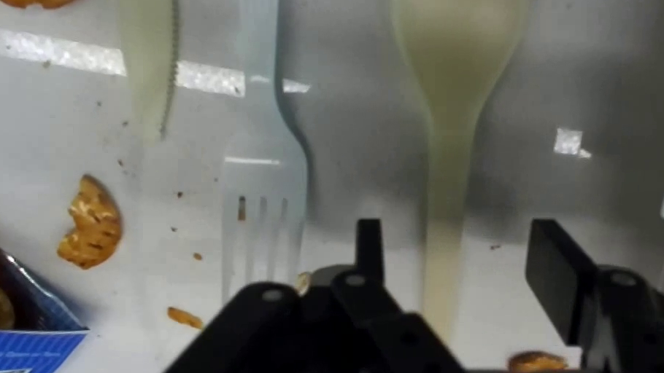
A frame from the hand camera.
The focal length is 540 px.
> From this vantage point, how far off is the surface at [427, 294]? Use metres. Reply in plain English.
The depth of the surface at [427, 294] is 0.19 metres.
> If I'm looking through this camera, how far away is the surface at [218, 237]? Use metres. Reply in plain English.
The surface at [218, 237] appears at a camera distance of 0.18 metres.
> how far away is the surface at [663, 257] from the camera in this shot
Use metres. Reply in plain English.
The surface at [663, 257] has a depth from the camera of 0.18 metres.
> At what distance from the camera does the surface at [614, 323] appear? Use metres. Reply in plain English.
Along the camera's viewing axis, the surface at [614, 323] is 0.10 metres out.
